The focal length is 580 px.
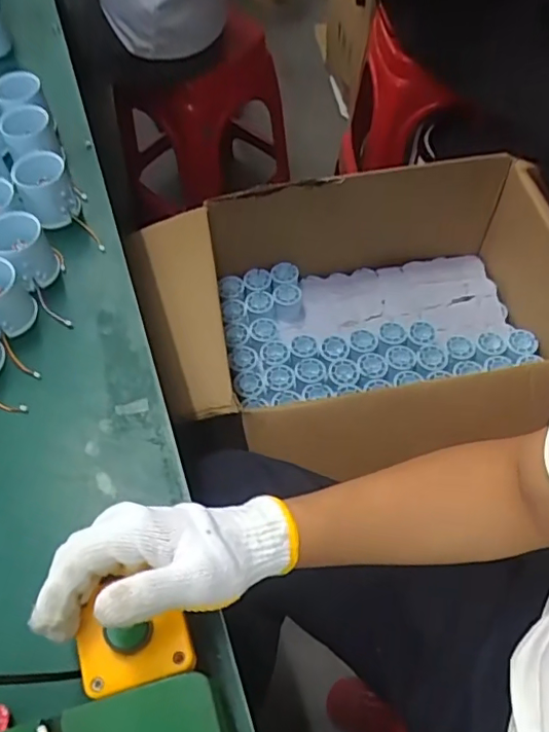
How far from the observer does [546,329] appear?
1.198m

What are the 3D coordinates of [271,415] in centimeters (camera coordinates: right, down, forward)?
(-0.4, 7.3, 82.5)

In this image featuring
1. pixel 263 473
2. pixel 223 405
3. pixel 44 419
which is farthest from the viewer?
pixel 223 405

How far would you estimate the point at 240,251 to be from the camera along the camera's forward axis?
1.247 meters

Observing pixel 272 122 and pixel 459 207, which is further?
pixel 272 122

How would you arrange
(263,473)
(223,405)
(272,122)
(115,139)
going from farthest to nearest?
1. (272,122)
2. (115,139)
3. (223,405)
4. (263,473)

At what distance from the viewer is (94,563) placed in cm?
32.8

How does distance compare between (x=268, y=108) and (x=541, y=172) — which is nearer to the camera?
(x=541, y=172)

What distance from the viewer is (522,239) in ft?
3.862

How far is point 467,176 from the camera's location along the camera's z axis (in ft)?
3.732

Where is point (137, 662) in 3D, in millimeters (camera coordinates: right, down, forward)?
(-83, 180, 332)

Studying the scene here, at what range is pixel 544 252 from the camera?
1155 millimetres

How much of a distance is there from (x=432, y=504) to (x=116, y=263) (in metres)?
0.384

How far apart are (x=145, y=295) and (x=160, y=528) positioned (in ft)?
2.245

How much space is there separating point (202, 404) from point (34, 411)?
374 millimetres

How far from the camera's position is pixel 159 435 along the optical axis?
1.581ft

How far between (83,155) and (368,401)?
0.475 metres

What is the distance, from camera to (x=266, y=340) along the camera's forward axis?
1.134 meters

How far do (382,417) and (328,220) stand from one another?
50.3 centimetres

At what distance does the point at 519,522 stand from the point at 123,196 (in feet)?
4.576

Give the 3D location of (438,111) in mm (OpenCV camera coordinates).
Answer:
(377, -579, 1440)

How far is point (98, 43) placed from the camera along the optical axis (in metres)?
1.212

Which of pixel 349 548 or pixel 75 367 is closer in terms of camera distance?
pixel 349 548
